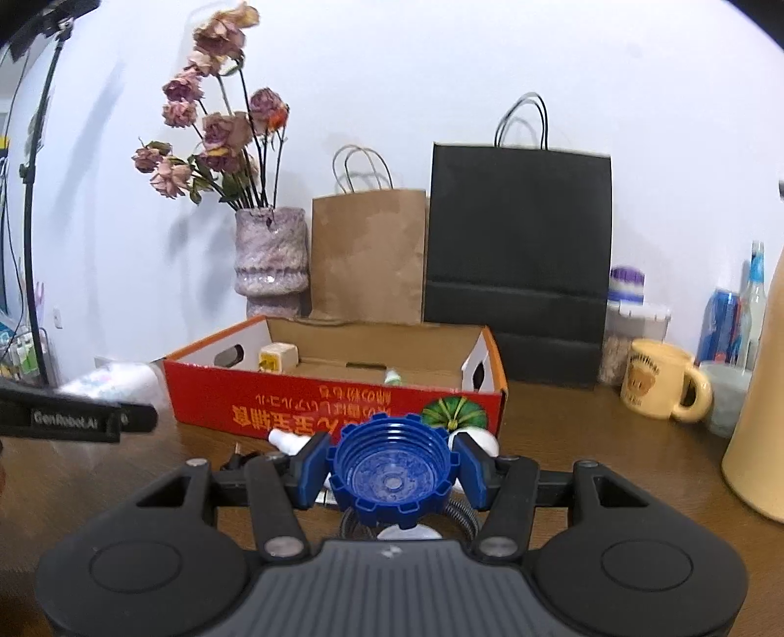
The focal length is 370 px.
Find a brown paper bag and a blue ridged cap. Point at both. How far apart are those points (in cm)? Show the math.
Brown paper bag: at (368, 237), depth ≈ 55.2 cm
Blue ridged cap: at (393, 470), depth ≈ 13.0 cm
Gap in the image plane ≈ 22.9 cm
Depth gap = 55.2 − 13.0 = 42.2 cm
Straight-line distance = √(gap in the image plane² + depth gap²) = √(22.9² + 42.2²) = 48.0 cm
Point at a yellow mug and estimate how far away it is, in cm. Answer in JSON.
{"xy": [654, 388], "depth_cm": 36.1}
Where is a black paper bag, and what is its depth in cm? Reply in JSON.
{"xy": [521, 222], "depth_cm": 44.0}
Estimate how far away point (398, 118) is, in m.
0.539
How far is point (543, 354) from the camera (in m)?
0.470
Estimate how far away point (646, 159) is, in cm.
43.7
